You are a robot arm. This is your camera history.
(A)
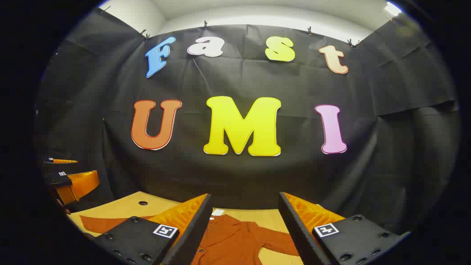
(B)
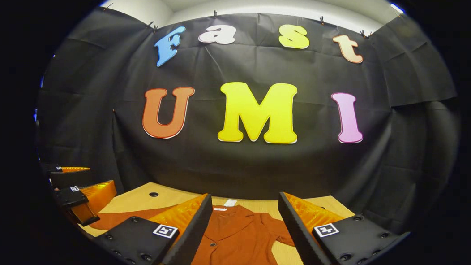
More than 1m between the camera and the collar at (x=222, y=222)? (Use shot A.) no
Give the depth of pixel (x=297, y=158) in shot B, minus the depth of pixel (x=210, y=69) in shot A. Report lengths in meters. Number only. -0.104
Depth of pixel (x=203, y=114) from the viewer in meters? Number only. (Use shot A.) 0.673
